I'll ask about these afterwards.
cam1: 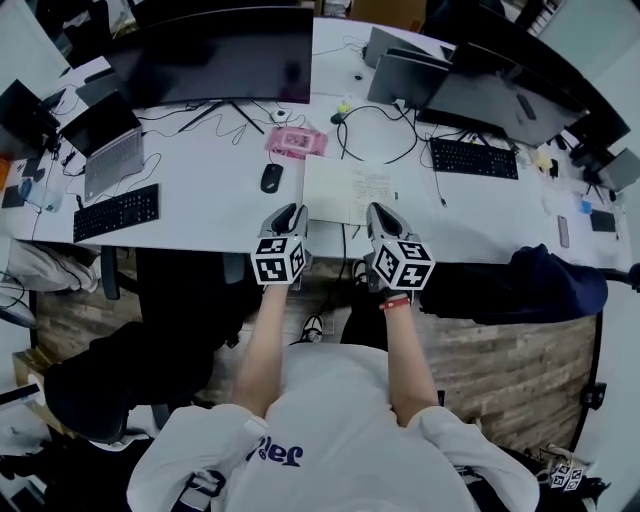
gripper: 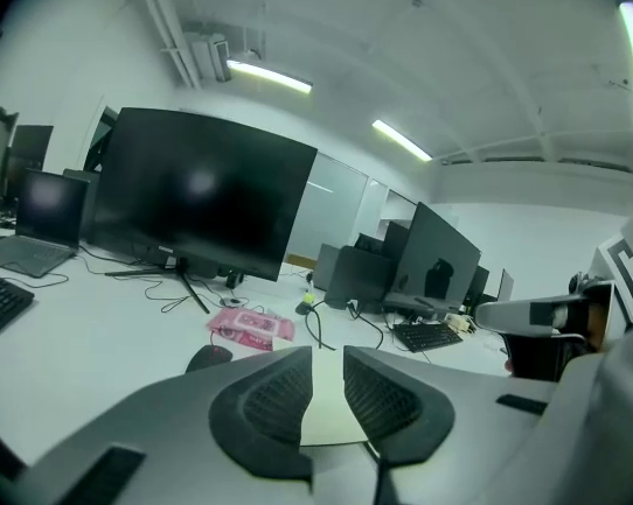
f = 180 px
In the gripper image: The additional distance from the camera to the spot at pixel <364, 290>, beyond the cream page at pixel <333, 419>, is 48 cm.
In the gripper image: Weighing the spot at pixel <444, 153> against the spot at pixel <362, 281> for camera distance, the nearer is the spot at pixel <362, 281>.
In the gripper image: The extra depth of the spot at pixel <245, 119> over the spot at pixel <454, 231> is 196 cm.
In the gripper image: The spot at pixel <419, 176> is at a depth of 380 cm.
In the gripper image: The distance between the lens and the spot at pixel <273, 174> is 42 cm.
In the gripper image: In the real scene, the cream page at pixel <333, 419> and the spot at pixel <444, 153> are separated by 485 cm, point to point.
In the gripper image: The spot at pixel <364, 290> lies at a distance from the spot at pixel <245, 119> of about 341 cm.
